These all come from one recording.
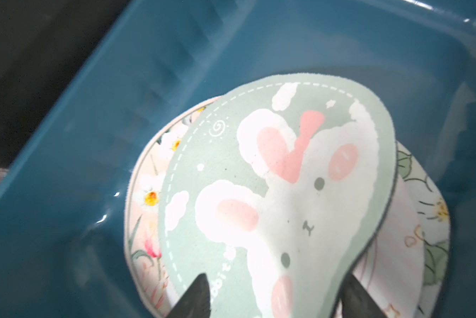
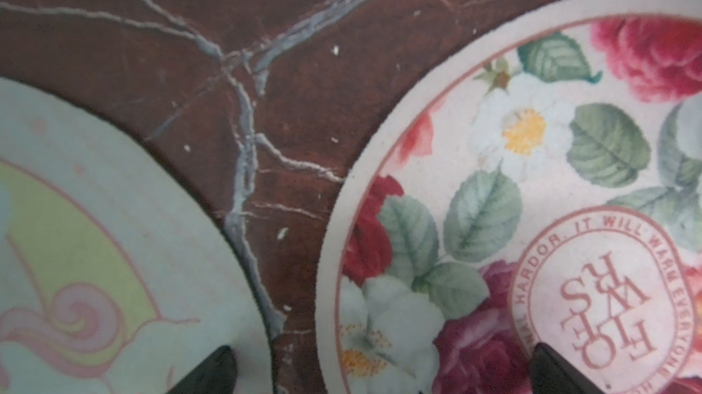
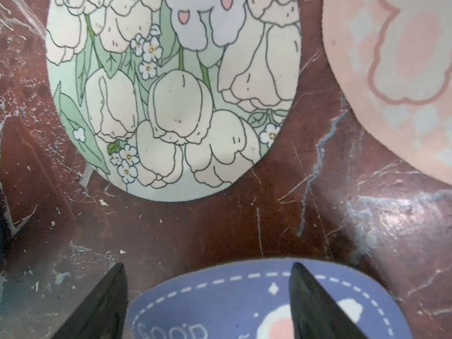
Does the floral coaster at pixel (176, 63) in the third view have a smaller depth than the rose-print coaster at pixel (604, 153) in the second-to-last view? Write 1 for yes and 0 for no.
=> 0
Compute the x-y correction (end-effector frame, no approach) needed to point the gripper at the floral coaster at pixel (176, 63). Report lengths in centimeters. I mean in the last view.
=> 2.0 centimeters left, then 5.6 centimeters up.
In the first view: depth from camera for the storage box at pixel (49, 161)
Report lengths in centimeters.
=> 15.7 centimeters.
